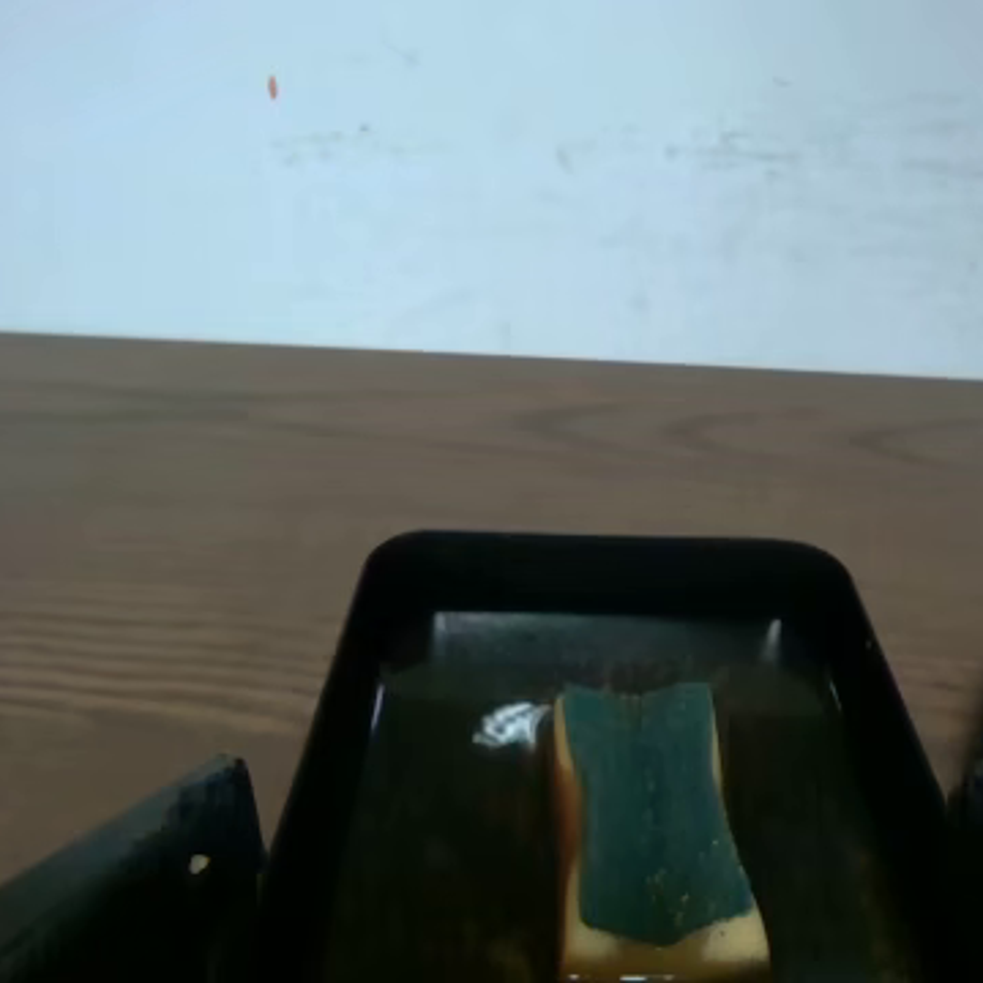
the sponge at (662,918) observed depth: 23.1 cm
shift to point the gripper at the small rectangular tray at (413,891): left: 5.6 cm, down: 15.0 cm
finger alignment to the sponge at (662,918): right: 1.5 cm, down: 13.0 cm
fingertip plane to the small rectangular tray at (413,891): 11.3 cm
